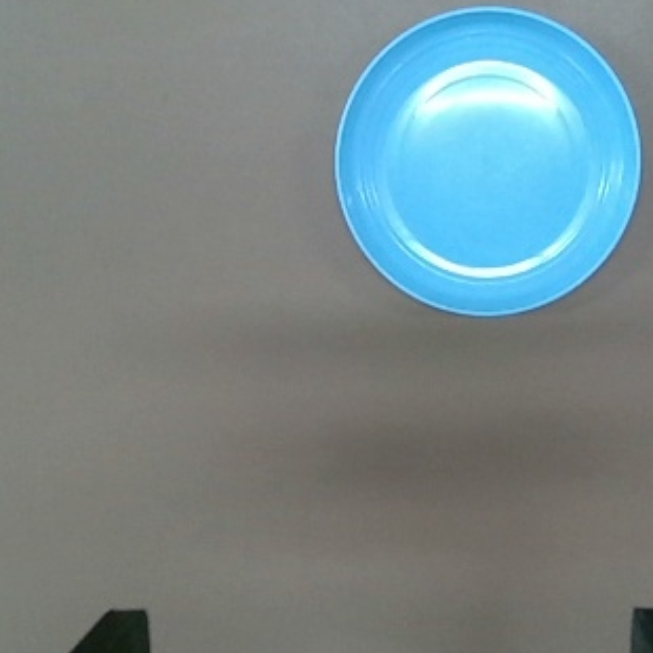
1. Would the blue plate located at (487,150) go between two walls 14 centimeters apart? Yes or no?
No
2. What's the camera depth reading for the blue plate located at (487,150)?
54.4 centimeters
